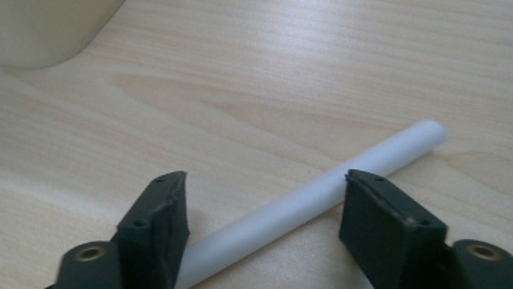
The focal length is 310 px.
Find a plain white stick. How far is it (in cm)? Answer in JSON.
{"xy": [250, 232], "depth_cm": 10.2}
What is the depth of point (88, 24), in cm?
15.3
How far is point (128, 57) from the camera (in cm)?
15.2
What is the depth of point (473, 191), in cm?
11.6
